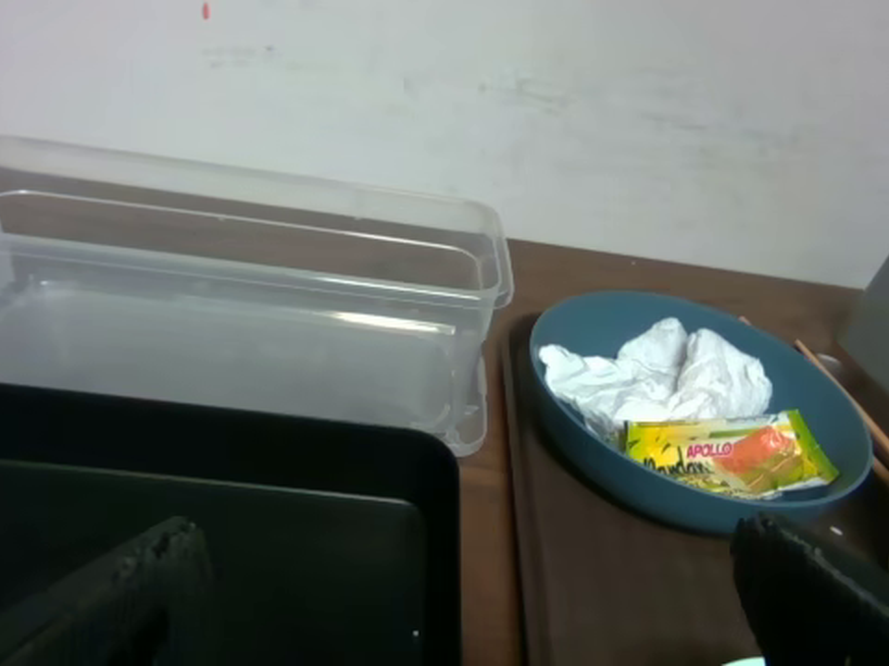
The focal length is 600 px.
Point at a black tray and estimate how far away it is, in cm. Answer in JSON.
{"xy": [25, 474], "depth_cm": 28.4}
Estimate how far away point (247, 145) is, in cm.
57.4
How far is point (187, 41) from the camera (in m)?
0.53
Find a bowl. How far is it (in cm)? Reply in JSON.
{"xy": [593, 322], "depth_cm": 43.4}
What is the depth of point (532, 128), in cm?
57.0
